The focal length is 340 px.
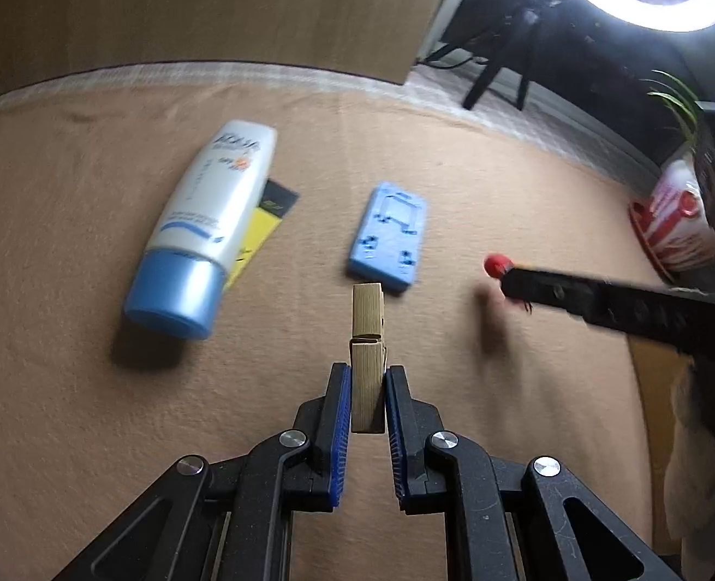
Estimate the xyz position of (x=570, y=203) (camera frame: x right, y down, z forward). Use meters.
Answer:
(0.238, -0.096, 0.312)

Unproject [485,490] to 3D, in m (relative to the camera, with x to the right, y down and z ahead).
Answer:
(0.028, 0.044, 0.061)

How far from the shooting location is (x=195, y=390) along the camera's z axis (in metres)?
0.135

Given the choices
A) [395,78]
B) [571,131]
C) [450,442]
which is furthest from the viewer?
[571,131]

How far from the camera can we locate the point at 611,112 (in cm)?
50.3

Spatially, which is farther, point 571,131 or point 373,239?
point 571,131

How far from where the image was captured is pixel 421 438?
0.276 feet

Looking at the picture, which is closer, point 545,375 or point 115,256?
point 115,256

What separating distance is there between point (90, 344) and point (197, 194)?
9.3 centimetres

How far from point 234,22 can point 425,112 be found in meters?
0.211

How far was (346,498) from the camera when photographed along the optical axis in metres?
0.132

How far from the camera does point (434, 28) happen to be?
33.0 cm

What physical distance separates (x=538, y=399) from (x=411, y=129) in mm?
241

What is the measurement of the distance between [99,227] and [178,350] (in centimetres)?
9.3

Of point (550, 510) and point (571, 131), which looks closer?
point (550, 510)

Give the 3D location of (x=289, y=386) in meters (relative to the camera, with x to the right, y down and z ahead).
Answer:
(-0.032, 0.044, 0.149)

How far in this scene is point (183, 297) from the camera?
0.124 meters

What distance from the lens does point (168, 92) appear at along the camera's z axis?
0.700 feet

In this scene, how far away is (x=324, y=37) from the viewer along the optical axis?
0.853 ft

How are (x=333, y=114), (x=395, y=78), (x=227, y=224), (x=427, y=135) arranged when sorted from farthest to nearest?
1. (x=395, y=78)
2. (x=427, y=135)
3. (x=333, y=114)
4. (x=227, y=224)

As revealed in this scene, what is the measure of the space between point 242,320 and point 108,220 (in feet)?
0.345

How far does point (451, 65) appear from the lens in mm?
405

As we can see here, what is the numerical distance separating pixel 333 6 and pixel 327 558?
40.7cm
